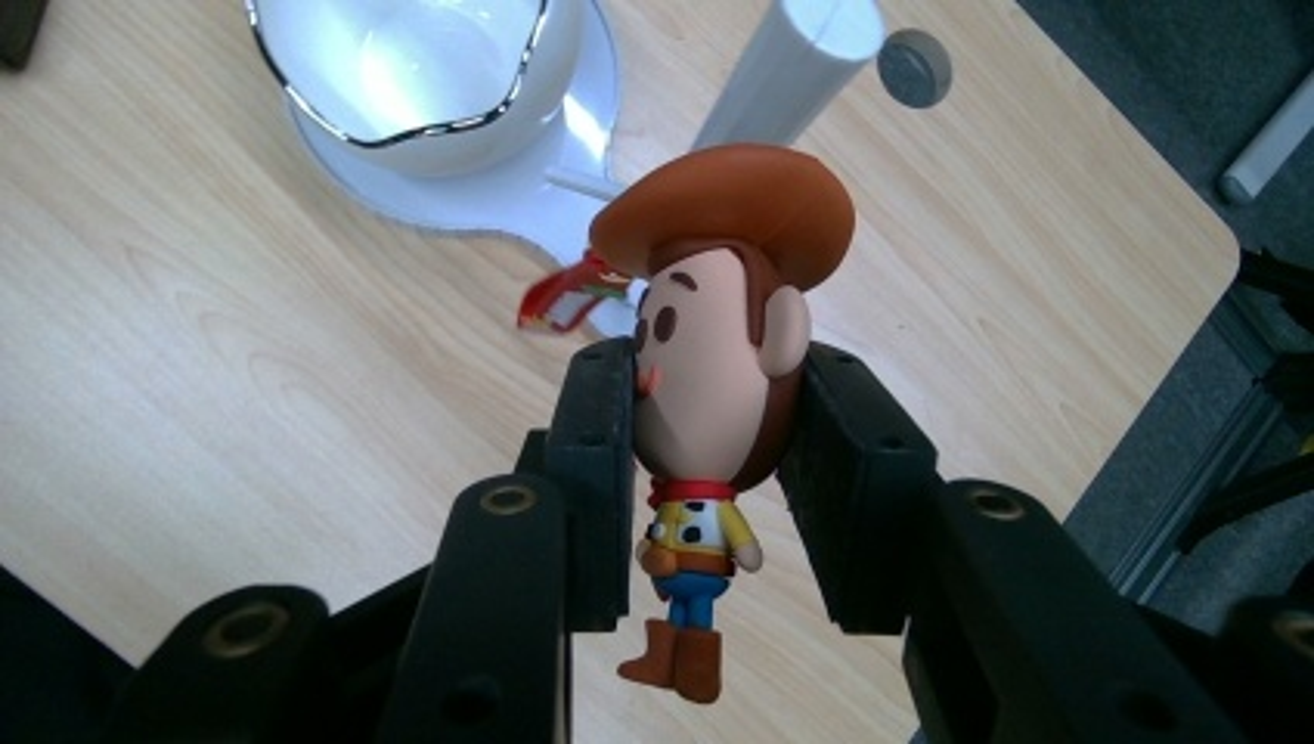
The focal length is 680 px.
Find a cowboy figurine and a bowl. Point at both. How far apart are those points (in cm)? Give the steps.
Cowboy figurine: at (726, 227), depth ≈ 9.7 cm
Bowl: at (426, 79), depth ≈ 33.7 cm
Offset across the image ≈ 17.8 cm
Depth offset = 33.7 - 9.7 = 24.0 cm
Total distance = √(offset across the image² + depth offset²) = √(17.8² + 24.0²) = 29.9 cm
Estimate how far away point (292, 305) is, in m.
0.332
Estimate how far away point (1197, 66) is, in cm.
127.2
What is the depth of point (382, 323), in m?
0.340
